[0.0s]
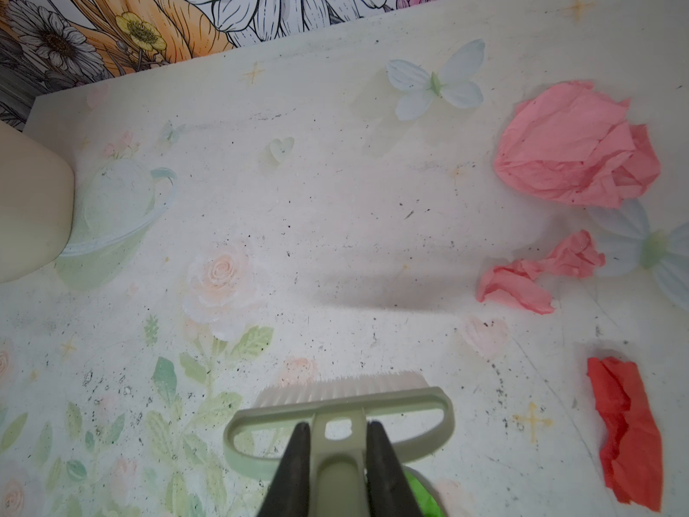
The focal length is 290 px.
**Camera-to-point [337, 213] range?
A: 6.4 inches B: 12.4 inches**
B

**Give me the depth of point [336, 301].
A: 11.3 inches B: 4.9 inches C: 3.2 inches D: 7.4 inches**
A

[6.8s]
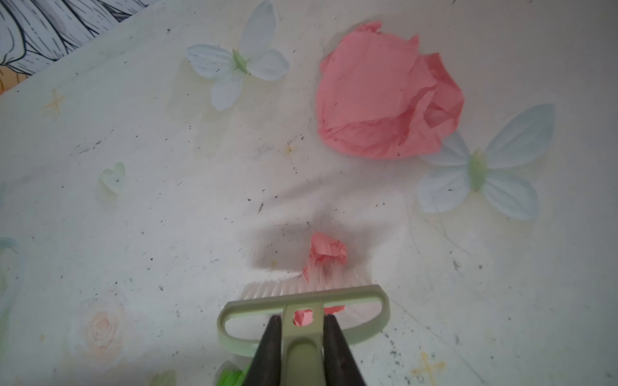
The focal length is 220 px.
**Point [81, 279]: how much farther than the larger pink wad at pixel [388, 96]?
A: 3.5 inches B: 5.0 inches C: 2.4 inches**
A

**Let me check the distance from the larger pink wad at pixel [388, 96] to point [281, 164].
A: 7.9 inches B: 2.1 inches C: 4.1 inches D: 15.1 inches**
C

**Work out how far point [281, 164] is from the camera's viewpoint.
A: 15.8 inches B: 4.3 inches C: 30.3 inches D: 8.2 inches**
D

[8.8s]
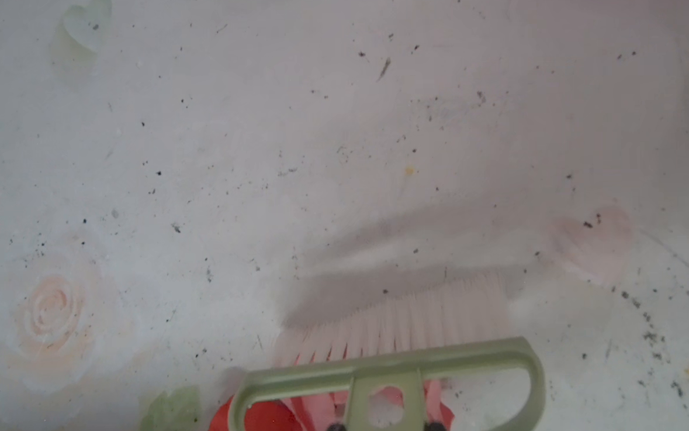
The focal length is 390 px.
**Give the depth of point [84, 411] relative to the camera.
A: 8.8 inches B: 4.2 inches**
A

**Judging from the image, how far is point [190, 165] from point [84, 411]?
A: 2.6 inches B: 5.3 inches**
B

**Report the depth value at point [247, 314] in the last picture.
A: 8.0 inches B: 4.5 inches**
A

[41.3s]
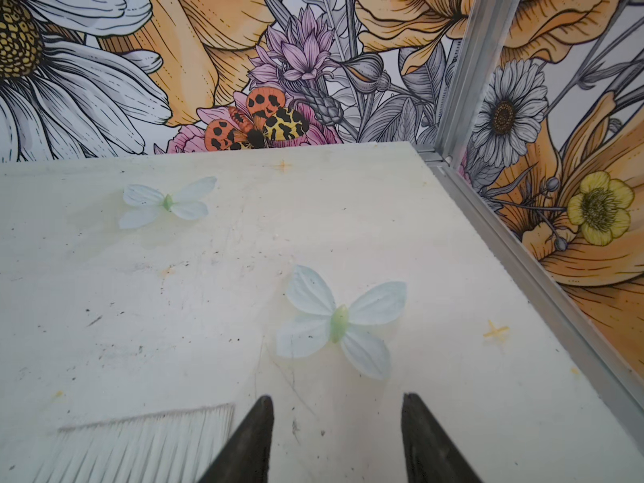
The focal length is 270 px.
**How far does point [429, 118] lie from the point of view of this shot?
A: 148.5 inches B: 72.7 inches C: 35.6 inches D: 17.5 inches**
D

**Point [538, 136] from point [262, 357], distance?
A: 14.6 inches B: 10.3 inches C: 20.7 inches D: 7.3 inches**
A

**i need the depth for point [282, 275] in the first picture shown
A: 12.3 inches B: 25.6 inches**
A

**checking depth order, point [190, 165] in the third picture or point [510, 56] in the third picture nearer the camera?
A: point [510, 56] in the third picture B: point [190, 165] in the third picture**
A

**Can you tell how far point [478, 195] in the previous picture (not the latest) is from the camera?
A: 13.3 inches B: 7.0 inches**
B

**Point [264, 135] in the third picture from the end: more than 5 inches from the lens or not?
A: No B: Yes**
B

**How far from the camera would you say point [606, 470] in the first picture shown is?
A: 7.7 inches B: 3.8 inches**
A

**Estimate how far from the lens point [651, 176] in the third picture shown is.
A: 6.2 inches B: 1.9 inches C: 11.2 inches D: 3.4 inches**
A

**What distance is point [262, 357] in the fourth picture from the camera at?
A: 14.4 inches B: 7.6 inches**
B

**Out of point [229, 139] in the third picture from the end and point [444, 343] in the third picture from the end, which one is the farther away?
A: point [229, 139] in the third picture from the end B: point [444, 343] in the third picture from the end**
A

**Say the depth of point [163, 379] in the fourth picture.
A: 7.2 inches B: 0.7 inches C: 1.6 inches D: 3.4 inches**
A

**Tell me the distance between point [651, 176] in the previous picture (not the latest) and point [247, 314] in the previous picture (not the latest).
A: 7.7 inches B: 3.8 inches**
A

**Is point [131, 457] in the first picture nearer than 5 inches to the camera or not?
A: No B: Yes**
A

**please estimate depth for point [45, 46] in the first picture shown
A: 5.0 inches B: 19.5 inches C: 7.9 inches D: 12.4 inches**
B

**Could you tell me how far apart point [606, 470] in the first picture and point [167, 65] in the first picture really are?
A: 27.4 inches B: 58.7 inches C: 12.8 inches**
A

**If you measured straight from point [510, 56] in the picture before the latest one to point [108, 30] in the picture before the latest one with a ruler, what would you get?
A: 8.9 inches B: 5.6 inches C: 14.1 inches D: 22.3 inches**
A

